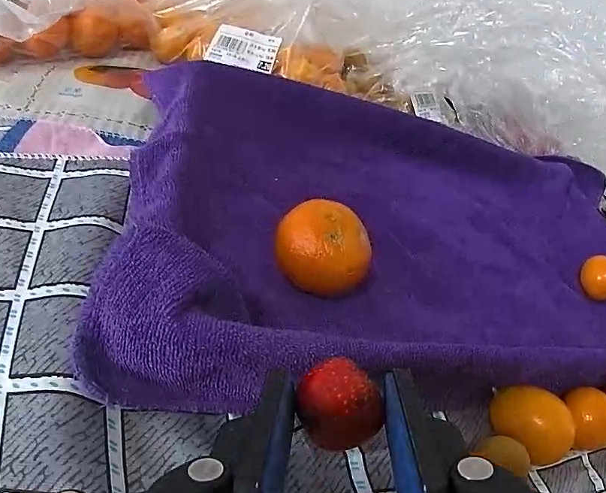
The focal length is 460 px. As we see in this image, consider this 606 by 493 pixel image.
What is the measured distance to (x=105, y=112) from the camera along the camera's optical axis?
26.0 centimetres

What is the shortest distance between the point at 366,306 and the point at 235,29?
249mm

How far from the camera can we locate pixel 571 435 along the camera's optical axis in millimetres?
162

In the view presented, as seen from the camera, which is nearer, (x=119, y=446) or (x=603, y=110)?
(x=119, y=446)

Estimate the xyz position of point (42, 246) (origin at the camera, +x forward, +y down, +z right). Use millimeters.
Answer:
(169, -1, -108)

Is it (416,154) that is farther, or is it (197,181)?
(416,154)

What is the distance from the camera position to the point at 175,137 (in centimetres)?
19.3

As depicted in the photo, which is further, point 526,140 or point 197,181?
point 526,140

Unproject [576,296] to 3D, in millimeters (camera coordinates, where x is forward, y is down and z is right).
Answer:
(274, 33, 185)

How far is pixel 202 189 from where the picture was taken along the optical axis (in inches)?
7.70

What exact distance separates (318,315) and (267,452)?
109 millimetres

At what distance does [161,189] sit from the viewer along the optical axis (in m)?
0.170

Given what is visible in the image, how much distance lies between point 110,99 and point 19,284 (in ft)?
0.531

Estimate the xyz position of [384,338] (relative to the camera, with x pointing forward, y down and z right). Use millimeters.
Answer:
(194, 39, 35)

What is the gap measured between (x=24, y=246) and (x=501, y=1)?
38.2cm

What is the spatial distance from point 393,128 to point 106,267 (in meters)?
0.239

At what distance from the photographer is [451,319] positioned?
219mm

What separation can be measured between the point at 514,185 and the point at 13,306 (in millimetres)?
361

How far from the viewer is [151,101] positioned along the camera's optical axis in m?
0.287

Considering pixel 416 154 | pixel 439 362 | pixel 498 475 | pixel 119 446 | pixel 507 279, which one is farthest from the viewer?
pixel 416 154

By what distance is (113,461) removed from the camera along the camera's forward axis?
0.122 m

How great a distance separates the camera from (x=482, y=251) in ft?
0.908

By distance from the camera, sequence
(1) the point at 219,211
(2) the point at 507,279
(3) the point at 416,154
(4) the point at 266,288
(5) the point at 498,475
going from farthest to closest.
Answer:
(3) the point at 416,154, (2) the point at 507,279, (1) the point at 219,211, (4) the point at 266,288, (5) the point at 498,475
